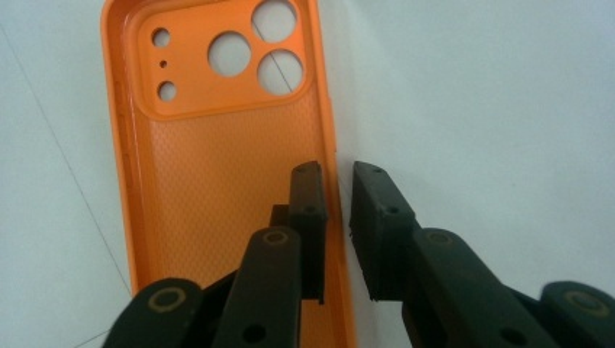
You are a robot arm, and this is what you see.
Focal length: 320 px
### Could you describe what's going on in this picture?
An orange phone case with round camera cutouts lies on a pale, smooth surface with thin dark lines. A black two-fingered gripper reaches in from the bottom, with its fingers on either side of the case's right edge.

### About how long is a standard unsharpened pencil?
A standard new pencil is about 19 centimetres long, or roughly 7.5 inches.

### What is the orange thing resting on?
It is lying on a pale, whitish surface.

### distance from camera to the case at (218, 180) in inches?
4.6 inches

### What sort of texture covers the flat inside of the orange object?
It has a fine, repeating crisscross pattern.

